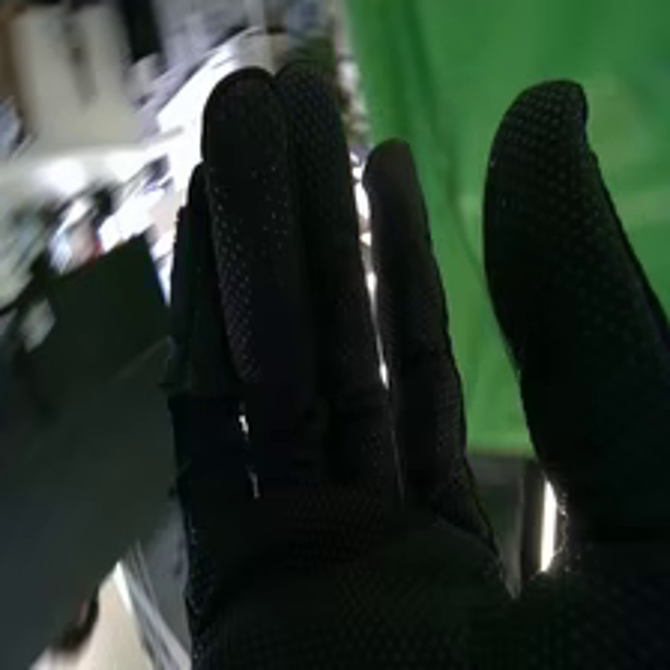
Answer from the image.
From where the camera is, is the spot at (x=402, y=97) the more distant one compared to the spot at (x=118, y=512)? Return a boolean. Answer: true
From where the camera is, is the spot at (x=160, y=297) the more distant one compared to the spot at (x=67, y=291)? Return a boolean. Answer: true
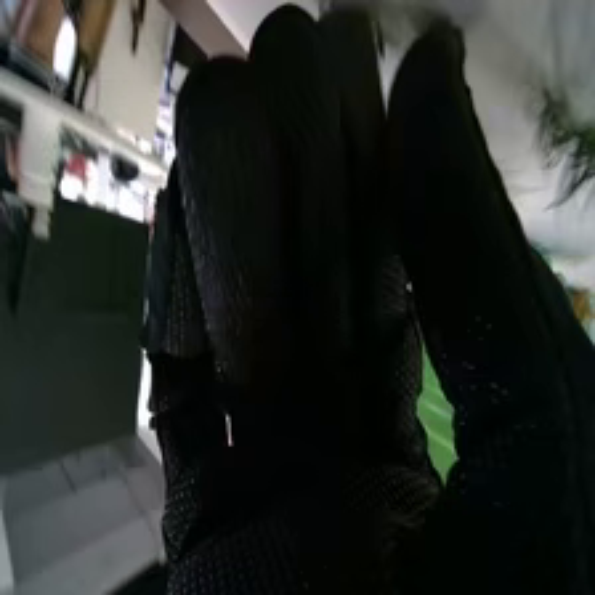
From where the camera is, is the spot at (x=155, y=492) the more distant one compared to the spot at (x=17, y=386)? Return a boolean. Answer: true
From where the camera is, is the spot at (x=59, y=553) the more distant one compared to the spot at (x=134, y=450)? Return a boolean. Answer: false
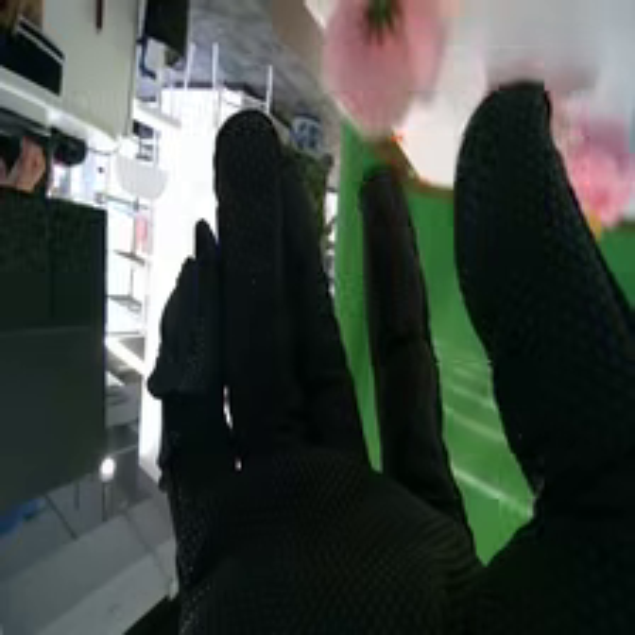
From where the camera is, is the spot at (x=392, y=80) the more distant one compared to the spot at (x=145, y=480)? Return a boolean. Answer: false
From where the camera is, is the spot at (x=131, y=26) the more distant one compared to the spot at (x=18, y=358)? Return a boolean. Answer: true
